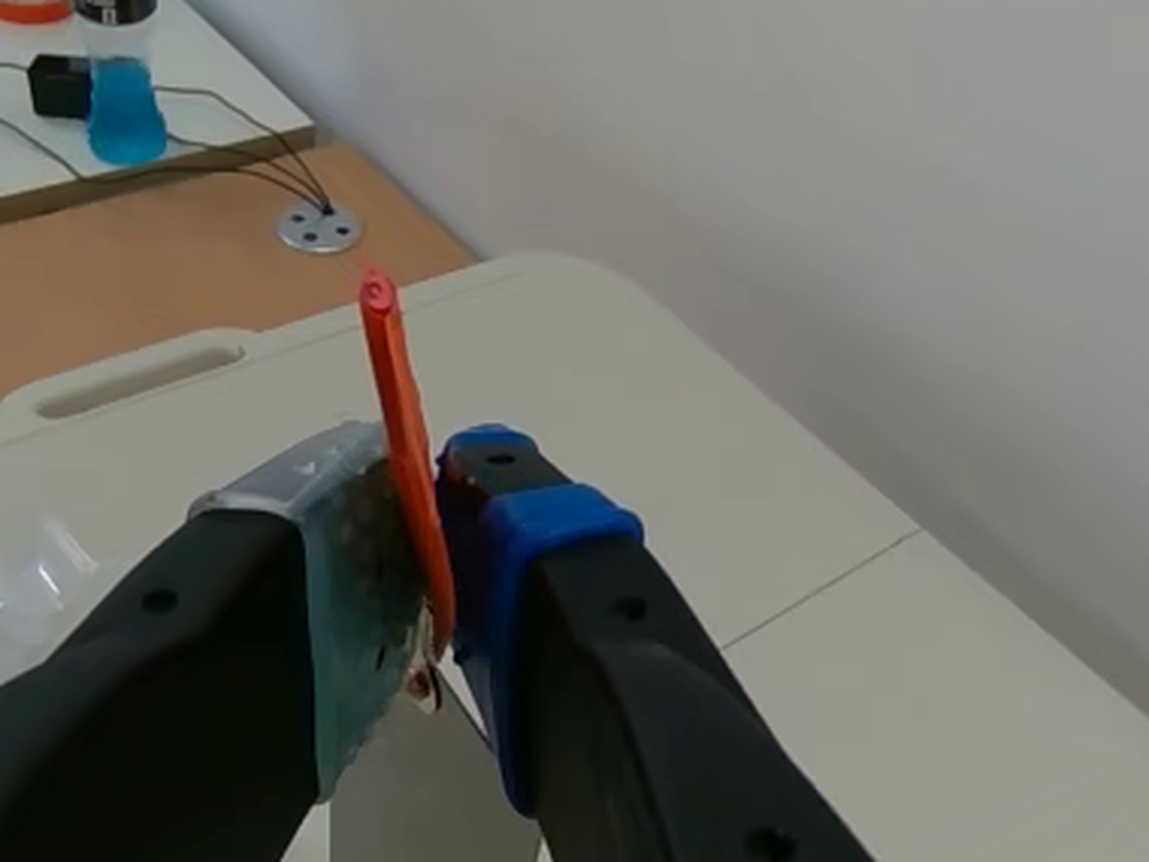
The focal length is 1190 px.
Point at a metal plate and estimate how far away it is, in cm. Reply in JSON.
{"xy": [315, 231], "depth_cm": 104.6}
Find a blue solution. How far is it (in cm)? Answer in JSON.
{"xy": [125, 119], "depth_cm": 105.3}
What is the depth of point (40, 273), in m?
0.95
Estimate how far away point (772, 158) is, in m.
0.75
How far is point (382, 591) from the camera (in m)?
0.12
